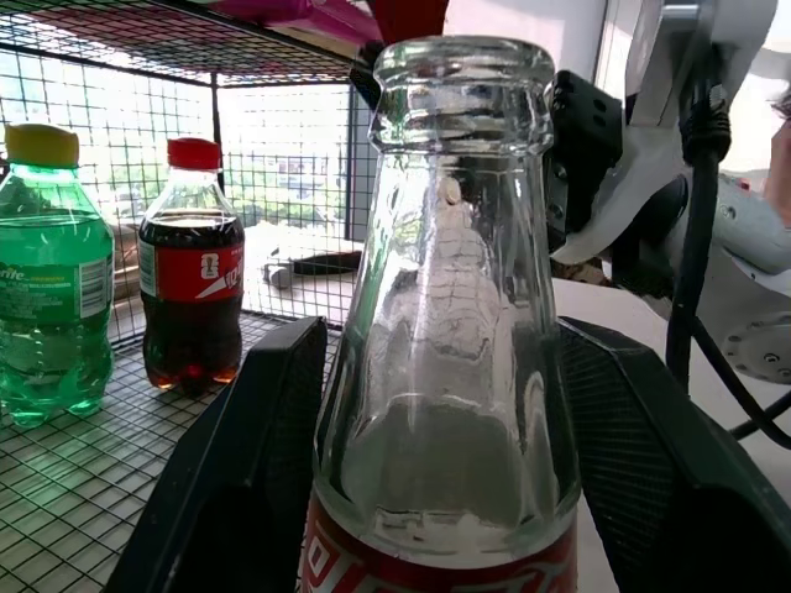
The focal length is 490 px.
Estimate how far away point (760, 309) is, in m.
0.20
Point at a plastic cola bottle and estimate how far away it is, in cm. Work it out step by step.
Position in the image: (192, 297)
Opposite edges: (191, 137), (191, 392)
Size in the image = 392 - 137 = 255 px
Real size ≈ 16.3 cm
Distance = focal length * real size / size in the image = 490 * 16.3 / 255 = 31.3 cm
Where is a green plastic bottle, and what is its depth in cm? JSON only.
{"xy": [51, 271], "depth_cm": 24.6}
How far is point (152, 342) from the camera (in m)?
0.31
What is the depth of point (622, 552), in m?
0.07
